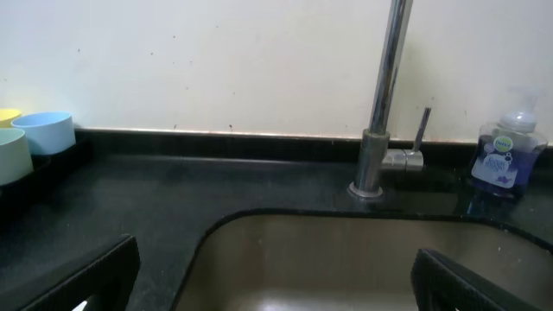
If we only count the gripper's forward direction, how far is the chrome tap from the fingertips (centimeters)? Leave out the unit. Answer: 28.1
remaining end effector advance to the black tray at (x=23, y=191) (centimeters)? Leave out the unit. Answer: 23.1
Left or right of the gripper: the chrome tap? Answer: right
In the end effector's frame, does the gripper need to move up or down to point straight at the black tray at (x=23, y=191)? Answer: down
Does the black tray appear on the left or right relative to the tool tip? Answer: left
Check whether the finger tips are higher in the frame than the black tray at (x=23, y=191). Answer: no
